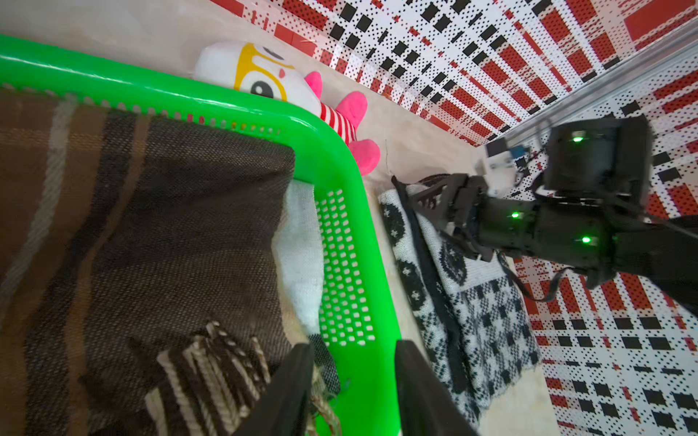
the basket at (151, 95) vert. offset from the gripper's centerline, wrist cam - up 8.2 centimeters
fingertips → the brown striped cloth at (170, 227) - 15.3 centimeters
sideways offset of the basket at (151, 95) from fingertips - left 13.6 centimeters
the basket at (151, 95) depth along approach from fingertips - 12.1 centimeters
